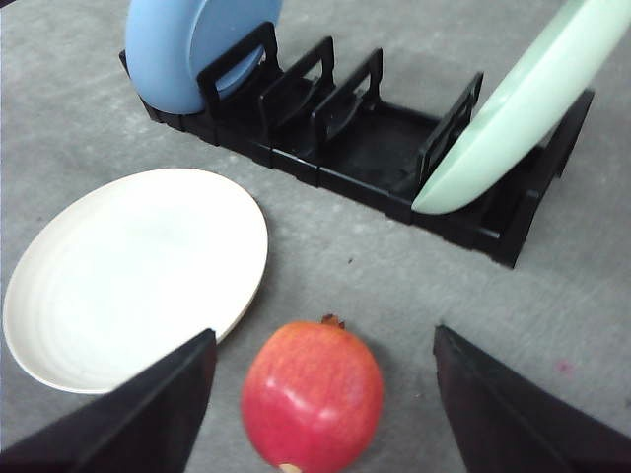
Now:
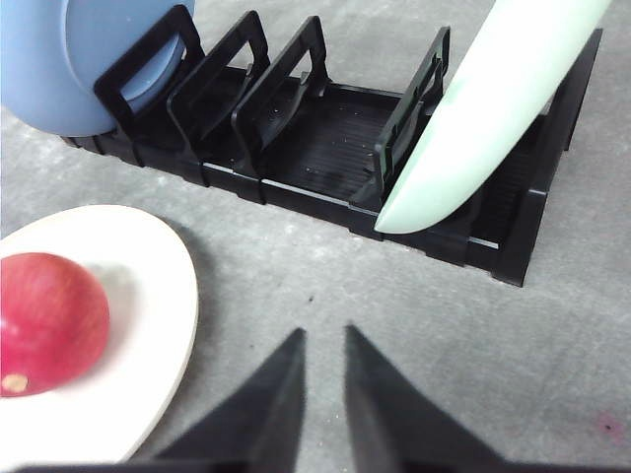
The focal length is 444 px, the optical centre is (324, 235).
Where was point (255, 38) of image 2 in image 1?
[327, 58]
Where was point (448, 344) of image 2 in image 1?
[453, 302]
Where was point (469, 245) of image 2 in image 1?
[478, 233]
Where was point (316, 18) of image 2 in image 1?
[381, 50]
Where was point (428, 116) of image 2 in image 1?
[456, 136]
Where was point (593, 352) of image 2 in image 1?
[559, 318]
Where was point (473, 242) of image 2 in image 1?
[481, 231]
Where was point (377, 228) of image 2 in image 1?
[413, 207]
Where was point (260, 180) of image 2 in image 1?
[318, 167]
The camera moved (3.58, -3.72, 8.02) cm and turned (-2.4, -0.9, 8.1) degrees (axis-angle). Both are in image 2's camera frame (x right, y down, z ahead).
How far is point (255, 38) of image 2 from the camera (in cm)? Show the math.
Same point in image 1: (327, 58)
Lens distortion: small
Without the rotation = (327, 58) rotated by (2.4, 0.9, -8.1) degrees = (307, 37)
Disparity in x = 307 - 255 = 52 px
Pixels from centre = 307 - 324 = -17 px
Depth = (focal length * move right - pixels from centre * move ahead) / disparity = (444 * 3.58 - (-17) * 8.02) / 52 = (1589.52 - (-136.34)) / 52 = 1725.86 / 52 = 33.2 cm
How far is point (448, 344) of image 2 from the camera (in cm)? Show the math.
Same point in image 1: (453, 302)
Lens distortion: small
Without the rotation = (453, 302) rotated by (2.4, 0.9, -8.1) degrees = (467, 264)
Disparity in y = 264 - 344 = -80 px
Pixels from centre = 264 - 235 = 29 px
Depth = (focal length * move down - pixels from centre * move ahead) / disparity = (444 * (-3.72) - 29 * 8.02) / (-80) = (-1651.68 - 232.58) / (-80) = -1884.26 / (-80) = 23.6 cm
